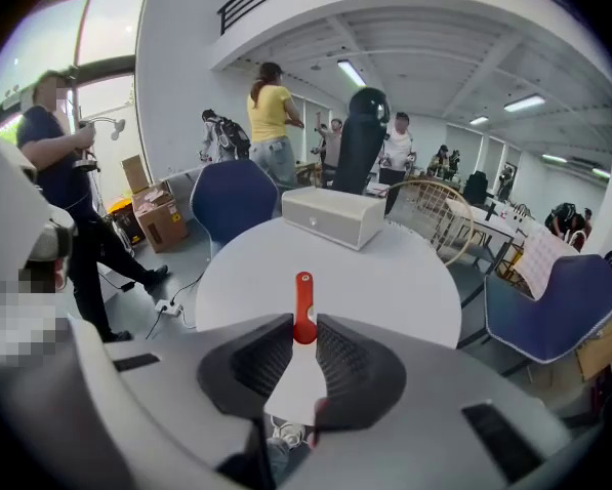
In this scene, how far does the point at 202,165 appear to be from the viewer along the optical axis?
6.067ft

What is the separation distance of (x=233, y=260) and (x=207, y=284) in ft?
0.242

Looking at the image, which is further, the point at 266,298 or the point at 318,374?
the point at 266,298

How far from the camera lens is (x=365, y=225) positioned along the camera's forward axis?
0.946 feet

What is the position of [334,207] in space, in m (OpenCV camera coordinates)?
(0.062, -0.080, 0.322)

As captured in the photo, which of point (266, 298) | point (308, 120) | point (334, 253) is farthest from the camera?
point (308, 120)

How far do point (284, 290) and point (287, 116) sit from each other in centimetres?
146.4

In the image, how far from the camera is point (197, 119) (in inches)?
66.73

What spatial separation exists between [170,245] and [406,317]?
2210 mm

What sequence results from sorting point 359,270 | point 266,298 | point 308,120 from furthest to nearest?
point 308,120
point 359,270
point 266,298

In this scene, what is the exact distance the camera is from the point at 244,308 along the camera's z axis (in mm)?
216

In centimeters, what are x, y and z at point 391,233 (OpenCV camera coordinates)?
(21.9, -3.0, 36.6)

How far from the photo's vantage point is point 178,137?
5.284ft

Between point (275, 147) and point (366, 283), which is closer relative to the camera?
point (366, 283)

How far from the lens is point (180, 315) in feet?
2.816

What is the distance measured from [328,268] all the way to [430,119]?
6.118 metres

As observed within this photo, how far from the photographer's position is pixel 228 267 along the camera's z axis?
0.963 ft

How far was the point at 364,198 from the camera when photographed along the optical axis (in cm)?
36.8

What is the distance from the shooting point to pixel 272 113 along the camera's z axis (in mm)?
995

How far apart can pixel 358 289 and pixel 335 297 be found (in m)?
0.040

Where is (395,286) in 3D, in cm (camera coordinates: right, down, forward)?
(14.7, 6.9, 23.0)

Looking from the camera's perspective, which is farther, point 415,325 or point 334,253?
point 334,253

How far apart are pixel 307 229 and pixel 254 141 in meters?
1.302
